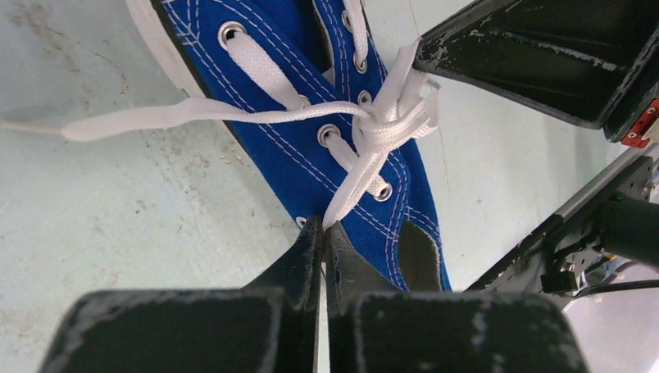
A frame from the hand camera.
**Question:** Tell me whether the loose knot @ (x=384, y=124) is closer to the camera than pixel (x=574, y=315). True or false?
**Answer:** True.

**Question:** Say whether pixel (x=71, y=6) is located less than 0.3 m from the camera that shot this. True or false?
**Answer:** True.

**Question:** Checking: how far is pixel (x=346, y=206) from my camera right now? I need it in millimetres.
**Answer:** It's roughly 136 mm from the lens.

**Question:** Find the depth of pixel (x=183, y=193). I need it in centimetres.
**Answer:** Approximately 16.3 cm.

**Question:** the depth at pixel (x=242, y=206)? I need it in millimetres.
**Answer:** Maybe 179 mm.

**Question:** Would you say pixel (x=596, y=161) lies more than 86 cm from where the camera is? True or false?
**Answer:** False.

